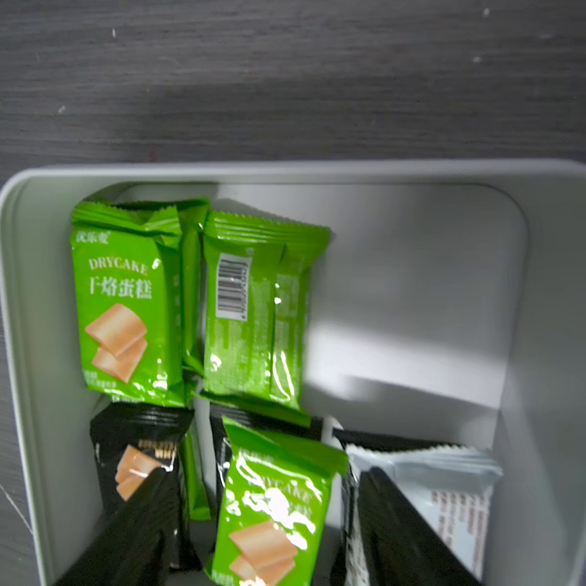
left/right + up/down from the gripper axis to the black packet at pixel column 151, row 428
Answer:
0.056 metres left, then 0.025 metres down
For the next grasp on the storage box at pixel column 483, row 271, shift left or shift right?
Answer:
right
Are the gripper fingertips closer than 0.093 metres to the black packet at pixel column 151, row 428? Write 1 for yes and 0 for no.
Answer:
1
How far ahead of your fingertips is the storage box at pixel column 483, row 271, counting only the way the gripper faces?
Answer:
approximately 0.056 metres
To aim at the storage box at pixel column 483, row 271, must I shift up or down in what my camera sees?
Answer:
up
